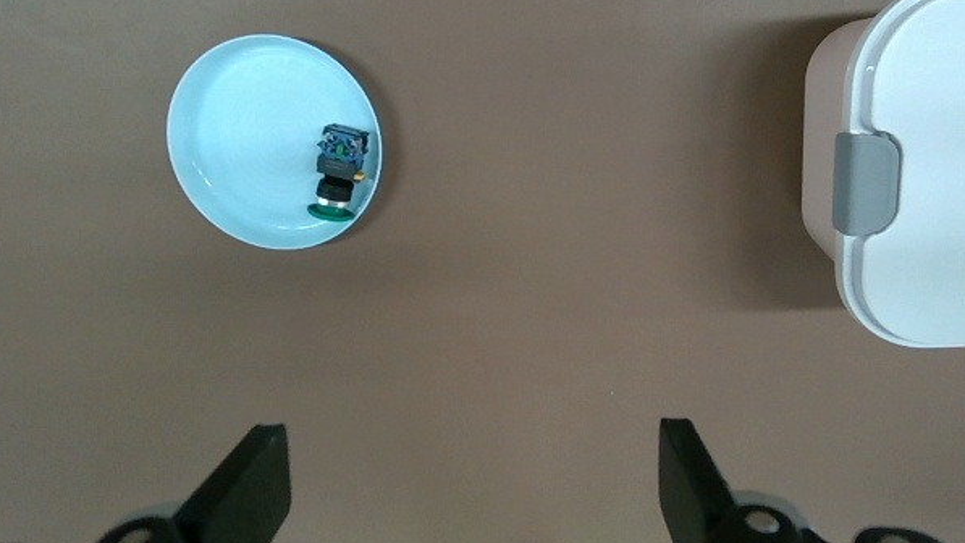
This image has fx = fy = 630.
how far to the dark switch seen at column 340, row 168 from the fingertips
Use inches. 15.3
